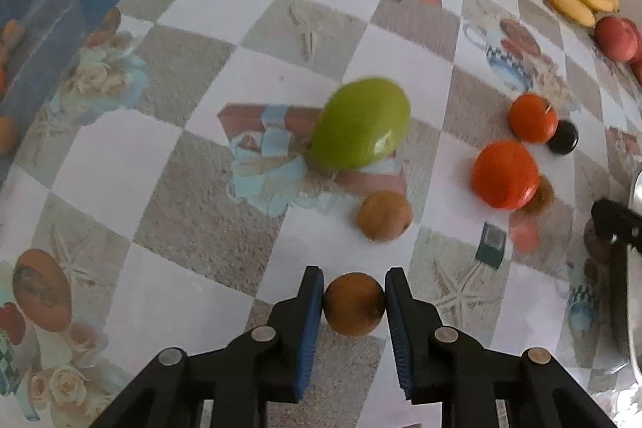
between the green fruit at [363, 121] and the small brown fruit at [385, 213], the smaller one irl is the small brown fruit.
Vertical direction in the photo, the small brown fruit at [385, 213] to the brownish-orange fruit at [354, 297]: down.
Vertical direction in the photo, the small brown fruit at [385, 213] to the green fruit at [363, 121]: up.
